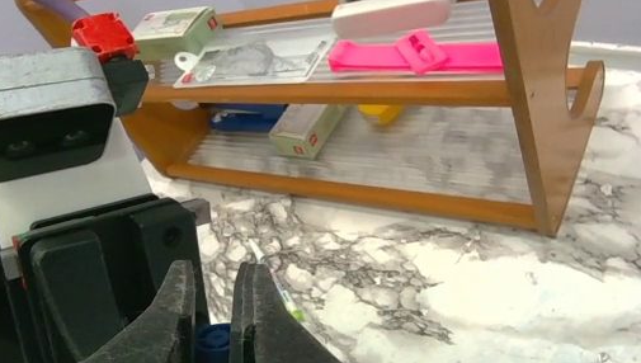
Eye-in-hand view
Operator: how far away is the point at x=498, y=141 from the wooden rack at x=521, y=62
No need to be exact.
Robot: 23 centimetres
Operator: Tell me the distance between the camera and the wooden rack at x=521, y=62. No need to be exact.
Robot: 35 centimetres
Operator: Given the point at x=498, y=141 and the point at x=0, y=234, return the one closer to the camera.
Robot: the point at x=0, y=234
Operator: From this vantage point, how far off is the point at x=178, y=227? No need to be exact.
Robot: 19 centimetres
Operator: Would you say the point at x=83, y=356 is behind the point at x=350, y=23, depth-wise, from the camera's view? Return a boolean.
Robot: false
Operator: The point at x=403, y=173 or the point at x=75, y=41, which one's closer?
Robot: the point at x=75, y=41
Operator: What's the distance between the point at x=83, y=356 and the point at x=178, y=227? No need to be exact.
Robot: 5 centimetres
Operator: Measure how far the point at x=75, y=41 and the point at x=0, y=234 are from each other. No need to be exact.
Robot: 7 centimetres
